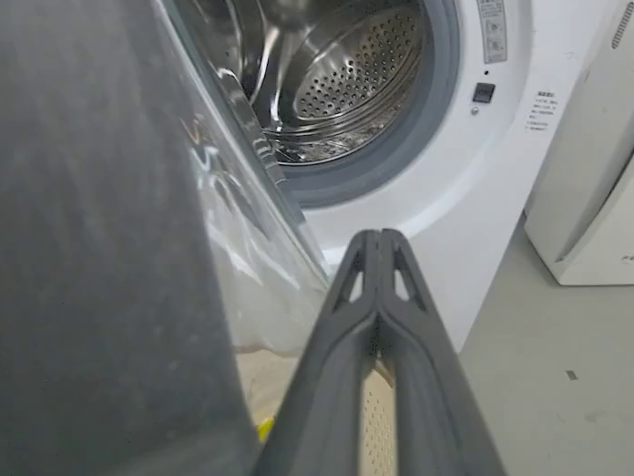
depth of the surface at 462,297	63.6cm
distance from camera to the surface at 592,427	66.4cm
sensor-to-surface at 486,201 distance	52.2cm
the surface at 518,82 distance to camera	44.0cm
